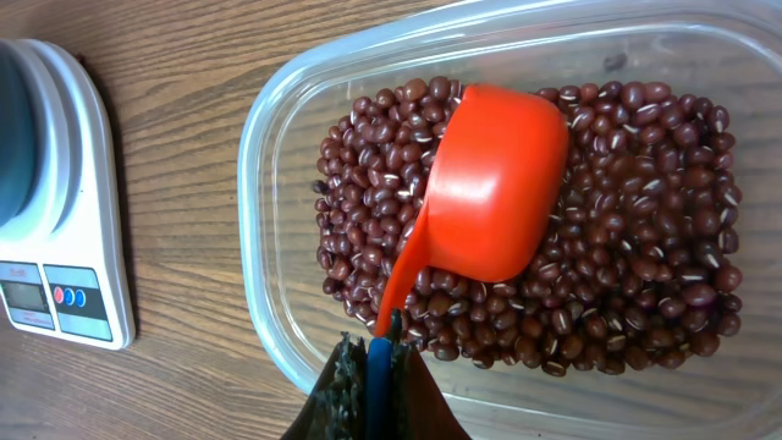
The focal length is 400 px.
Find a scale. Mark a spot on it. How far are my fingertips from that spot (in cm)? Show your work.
Where the fingertips would meet: at (386, 363), depth ≈ 9.5 cm
Scale: at (64, 281), depth ≈ 28.5 cm
Ahead = object depth - fingertip depth = 28.5 - 9.5 = 19.0 cm
Right of the fingertips ≈ -23.5 cm
Down from the fingertips ≈ 1.1 cm
Distance = √(ahead² + right² + down²) = √(19.0² + (-23.5)² + 1.1²) = 30.2 cm
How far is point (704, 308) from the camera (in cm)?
10.9
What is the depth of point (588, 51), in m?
0.151
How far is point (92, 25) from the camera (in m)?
0.279
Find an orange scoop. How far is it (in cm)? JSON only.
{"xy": [497, 169], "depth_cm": 11.1}
